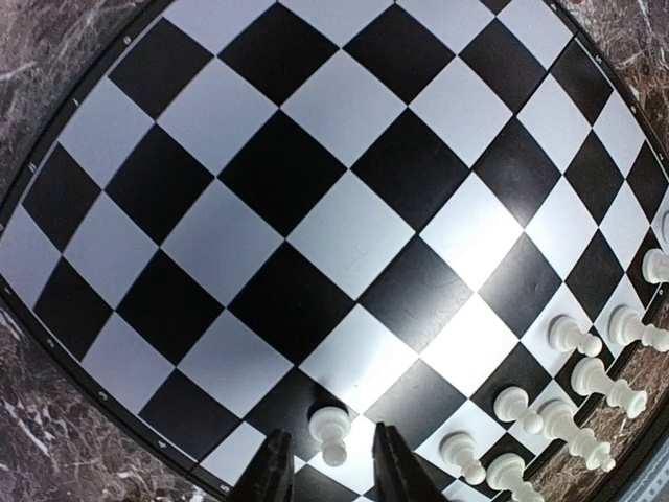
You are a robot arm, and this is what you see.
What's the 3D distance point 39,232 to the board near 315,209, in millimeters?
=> approx 112 millimeters
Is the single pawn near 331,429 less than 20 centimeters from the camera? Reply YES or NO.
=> YES
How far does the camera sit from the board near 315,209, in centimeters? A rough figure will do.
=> Approximately 12 centimeters.
